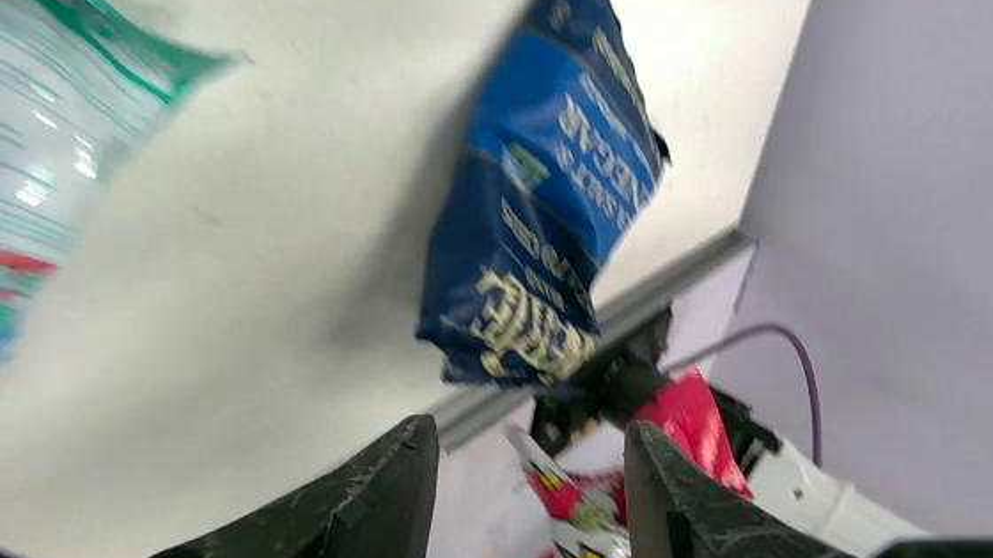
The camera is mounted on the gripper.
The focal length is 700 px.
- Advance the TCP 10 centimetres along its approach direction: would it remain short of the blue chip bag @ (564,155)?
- yes
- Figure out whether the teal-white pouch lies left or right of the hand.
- left
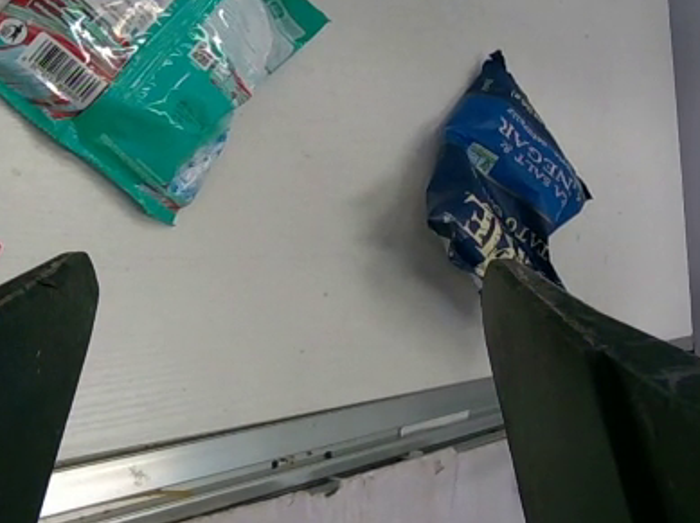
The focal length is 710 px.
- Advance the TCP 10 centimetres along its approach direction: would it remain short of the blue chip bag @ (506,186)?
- yes
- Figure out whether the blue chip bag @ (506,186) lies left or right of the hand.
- right
